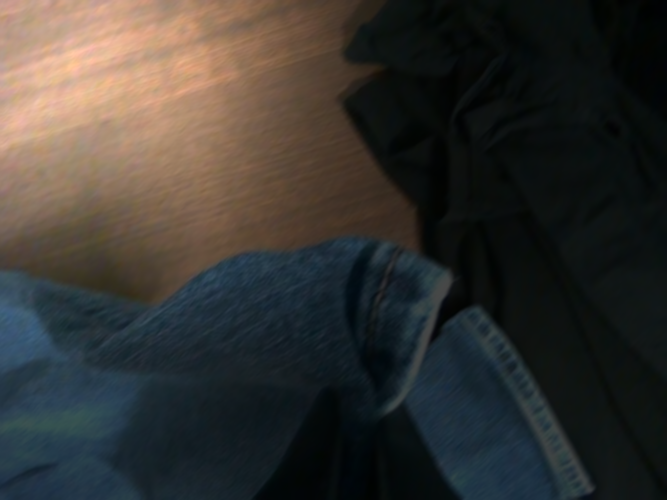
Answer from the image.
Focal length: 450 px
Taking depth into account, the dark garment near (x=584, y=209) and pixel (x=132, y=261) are 33 cm apart.
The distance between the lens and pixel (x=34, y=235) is 36 cm.
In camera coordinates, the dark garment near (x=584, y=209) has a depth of 29 cm.
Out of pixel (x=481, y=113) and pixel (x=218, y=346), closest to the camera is pixel (x=218, y=346).
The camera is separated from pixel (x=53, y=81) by 37 cm.
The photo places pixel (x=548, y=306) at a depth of 29 cm.
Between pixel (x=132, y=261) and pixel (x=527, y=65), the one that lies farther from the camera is pixel (x=132, y=261).
